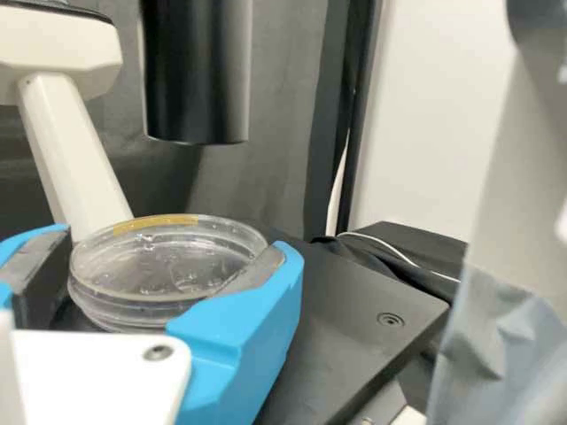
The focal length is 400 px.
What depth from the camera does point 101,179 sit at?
27.6 cm

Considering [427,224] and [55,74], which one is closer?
[55,74]

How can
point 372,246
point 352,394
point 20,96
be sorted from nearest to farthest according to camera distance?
point 352,394 < point 20,96 < point 372,246

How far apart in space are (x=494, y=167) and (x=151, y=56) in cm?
12.0

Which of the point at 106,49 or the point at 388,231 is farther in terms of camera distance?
the point at 388,231

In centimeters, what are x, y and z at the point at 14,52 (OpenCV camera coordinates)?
(-18.0, -10.7, 26.8)

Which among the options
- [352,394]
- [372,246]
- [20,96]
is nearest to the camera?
[352,394]

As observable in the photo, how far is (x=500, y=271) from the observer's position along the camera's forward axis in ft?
0.28

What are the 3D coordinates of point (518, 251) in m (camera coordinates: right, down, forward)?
(0.047, 0.008, 0.081)

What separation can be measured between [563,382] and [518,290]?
2.0 cm

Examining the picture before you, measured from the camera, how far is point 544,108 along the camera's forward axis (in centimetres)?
7.1

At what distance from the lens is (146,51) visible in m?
0.15

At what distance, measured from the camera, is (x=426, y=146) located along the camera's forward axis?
679 mm

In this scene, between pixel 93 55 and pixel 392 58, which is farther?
pixel 392 58

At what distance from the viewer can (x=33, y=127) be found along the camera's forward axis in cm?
27.2

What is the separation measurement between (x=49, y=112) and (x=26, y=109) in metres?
0.02

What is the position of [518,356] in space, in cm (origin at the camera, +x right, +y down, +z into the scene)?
(4.8, 2.9, 8.1)

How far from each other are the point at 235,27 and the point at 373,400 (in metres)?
0.15

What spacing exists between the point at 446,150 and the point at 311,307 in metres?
0.55

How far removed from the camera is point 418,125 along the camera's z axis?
0.68m

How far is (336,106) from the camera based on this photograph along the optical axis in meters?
0.77

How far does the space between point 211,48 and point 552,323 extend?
128 mm

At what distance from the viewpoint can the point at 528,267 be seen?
79 mm
